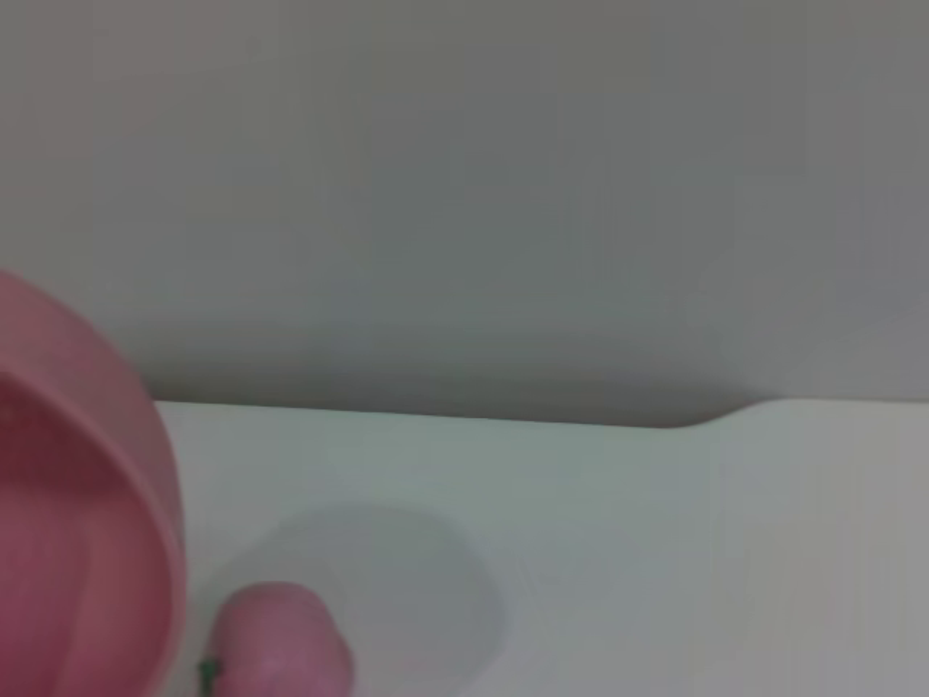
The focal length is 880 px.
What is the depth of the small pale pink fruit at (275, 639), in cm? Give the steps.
Physical size: about 5.0 cm
Endpoints: (211, 639), (343, 639)
Size in the image = 343 - 211 = 132 px
Distance = focal length * physical size / size in the image = 880 * 5.0 / 132 = 33.3 cm
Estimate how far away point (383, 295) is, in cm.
44.2
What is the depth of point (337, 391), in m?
0.508
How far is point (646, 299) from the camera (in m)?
0.405
